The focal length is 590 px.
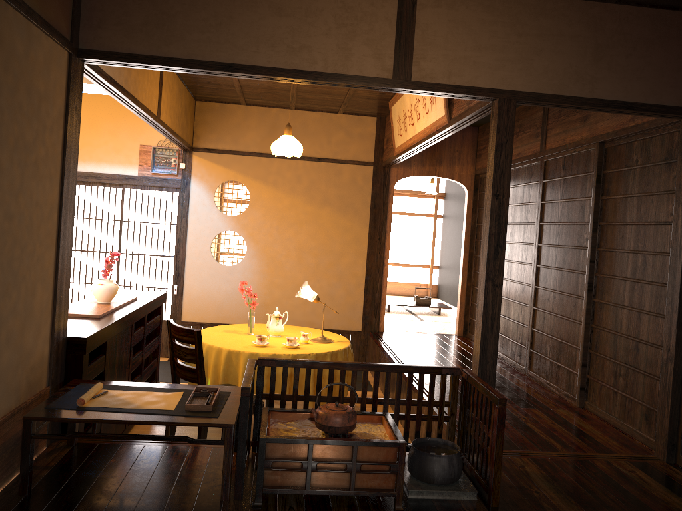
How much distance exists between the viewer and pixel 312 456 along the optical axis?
2573 mm

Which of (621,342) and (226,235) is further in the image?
(226,235)

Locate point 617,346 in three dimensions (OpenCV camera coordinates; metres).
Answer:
(1.92, 0.75, 4.10)

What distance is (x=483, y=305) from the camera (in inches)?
129

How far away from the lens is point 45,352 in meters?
2.93

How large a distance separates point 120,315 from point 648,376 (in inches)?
136

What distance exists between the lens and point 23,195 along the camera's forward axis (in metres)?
2.57

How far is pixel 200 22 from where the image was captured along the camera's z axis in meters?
3.11

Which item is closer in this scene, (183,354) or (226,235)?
(183,354)

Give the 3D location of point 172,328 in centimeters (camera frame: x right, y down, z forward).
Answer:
(-113, 60, 394)

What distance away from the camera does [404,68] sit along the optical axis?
10.5ft

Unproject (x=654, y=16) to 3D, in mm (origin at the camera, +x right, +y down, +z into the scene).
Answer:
(1780, -1259, 3354)

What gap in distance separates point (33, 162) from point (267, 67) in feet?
4.07

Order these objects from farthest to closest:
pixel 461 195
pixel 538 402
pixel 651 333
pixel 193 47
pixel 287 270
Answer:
pixel 461 195 > pixel 287 270 > pixel 538 402 > pixel 651 333 > pixel 193 47

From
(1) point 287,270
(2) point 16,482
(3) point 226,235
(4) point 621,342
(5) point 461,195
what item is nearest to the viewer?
(2) point 16,482

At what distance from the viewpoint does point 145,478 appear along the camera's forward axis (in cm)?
272

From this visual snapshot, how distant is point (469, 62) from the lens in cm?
326

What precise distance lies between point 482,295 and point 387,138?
3937 millimetres

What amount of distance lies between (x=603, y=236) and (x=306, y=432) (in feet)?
9.22

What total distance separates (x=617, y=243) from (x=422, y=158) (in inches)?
130

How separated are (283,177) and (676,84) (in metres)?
4.49

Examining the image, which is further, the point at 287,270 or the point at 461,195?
the point at 461,195

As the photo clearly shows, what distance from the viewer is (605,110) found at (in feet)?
11.1
